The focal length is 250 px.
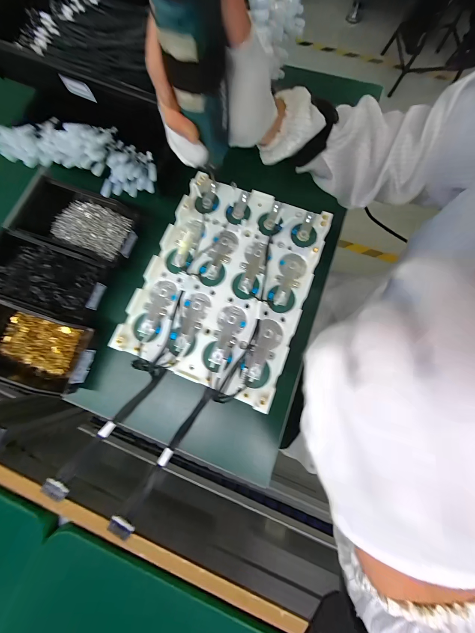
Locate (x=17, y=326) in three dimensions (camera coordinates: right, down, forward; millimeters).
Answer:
(-365, 12, 410)

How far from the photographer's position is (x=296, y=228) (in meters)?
0.298

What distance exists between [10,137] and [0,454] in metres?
0.466

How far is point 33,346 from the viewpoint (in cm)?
40.6

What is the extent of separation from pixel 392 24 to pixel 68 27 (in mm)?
2310

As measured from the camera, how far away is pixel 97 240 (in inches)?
15.89

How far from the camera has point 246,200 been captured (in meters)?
0.304

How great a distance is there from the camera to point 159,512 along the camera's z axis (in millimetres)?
414

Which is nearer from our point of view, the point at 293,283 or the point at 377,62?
the point at 293,283

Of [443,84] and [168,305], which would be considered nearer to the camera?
[168,305]

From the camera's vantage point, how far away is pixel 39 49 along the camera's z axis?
38.7 cm

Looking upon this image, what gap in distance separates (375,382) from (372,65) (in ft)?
7.683

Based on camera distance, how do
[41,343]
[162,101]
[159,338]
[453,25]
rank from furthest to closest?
[453,25] → [41,343] → [159,338] → [162,101]

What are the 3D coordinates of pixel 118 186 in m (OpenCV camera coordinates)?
(-0.179, -0.199, 0.353)

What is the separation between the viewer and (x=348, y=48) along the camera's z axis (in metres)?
1.614

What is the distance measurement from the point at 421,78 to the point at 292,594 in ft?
7.434

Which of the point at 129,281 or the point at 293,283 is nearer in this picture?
the point at 293,283

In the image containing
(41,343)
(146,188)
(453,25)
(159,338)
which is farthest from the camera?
(453,25)

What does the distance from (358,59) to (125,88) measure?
205.1 cm

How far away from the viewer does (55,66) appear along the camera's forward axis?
1.070 feet

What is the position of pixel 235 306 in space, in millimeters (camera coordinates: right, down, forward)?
(-2, -15, 284)

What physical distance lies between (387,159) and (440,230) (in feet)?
0.329

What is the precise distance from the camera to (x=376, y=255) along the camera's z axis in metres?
1.214
